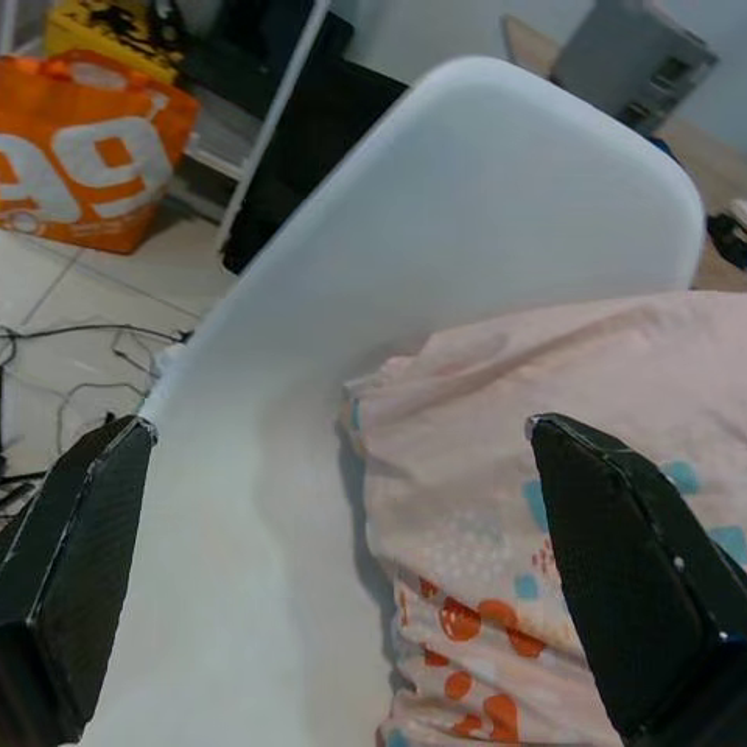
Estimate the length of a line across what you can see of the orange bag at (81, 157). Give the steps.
Physical size: about 34.9 cm
Opposite edges: (62, 241), (104, 57)
Apparent size = sqrt((104 - 62)^2 + (241 - 57)^2) = 189 px
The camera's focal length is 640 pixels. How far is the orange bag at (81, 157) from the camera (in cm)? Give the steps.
Depth = focal length * physical size / apparent size = 640 * 34.9 / 189 = 118.2 cm
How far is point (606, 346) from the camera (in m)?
0.439
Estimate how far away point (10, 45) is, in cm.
121.8
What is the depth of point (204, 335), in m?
0.519
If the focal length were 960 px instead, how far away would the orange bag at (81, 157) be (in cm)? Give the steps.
Depth = focal length * physical size / apparent size = 960 * 34.9 / 189 = 177.3 cm
